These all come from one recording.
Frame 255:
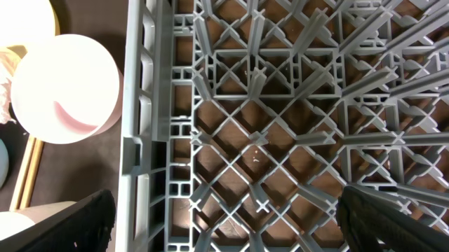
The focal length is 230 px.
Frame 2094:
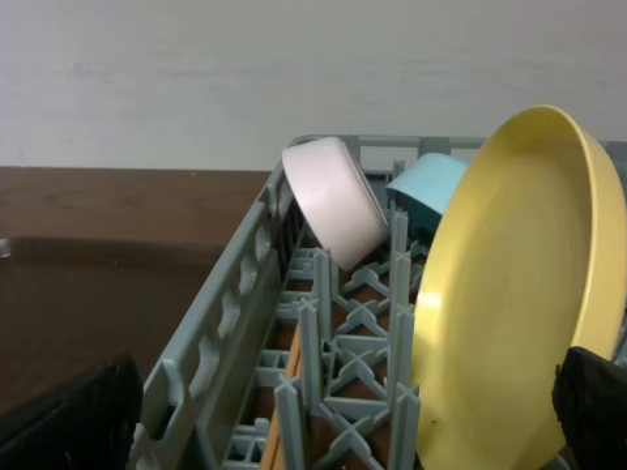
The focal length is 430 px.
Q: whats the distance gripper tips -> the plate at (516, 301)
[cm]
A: 15.7
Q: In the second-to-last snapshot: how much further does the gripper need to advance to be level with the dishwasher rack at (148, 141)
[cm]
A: 11.8
